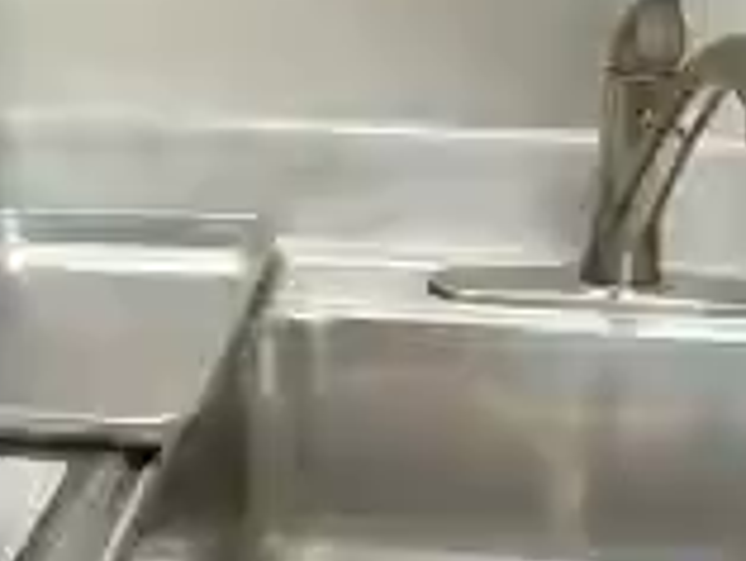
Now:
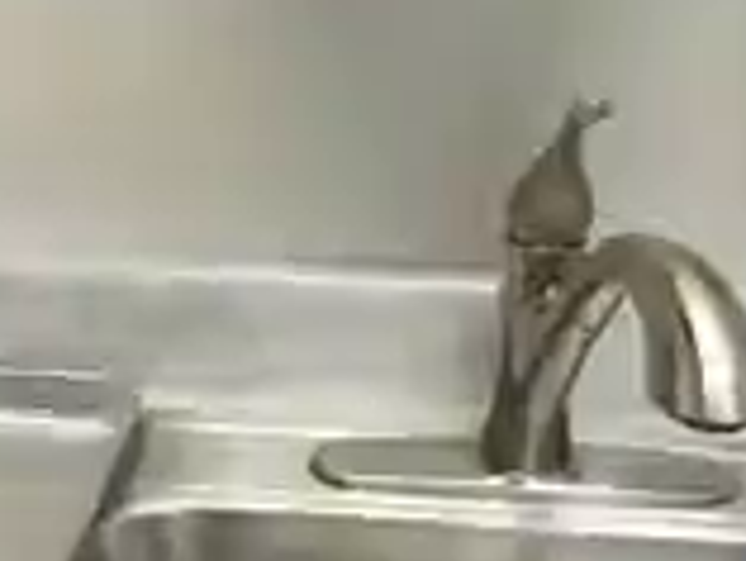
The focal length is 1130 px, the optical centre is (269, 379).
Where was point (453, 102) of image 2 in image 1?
out of view
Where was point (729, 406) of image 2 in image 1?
out of view
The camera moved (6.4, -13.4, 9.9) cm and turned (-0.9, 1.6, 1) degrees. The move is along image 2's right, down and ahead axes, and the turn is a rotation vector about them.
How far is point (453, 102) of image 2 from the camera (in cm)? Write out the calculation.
In image 1: out of view, so can't triangulate
Depth by eye ≈ 70.0 cm
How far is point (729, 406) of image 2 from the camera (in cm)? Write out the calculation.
In image 1: out of view, so can't triangulate
Depth by eye ≈ 43.0 cm
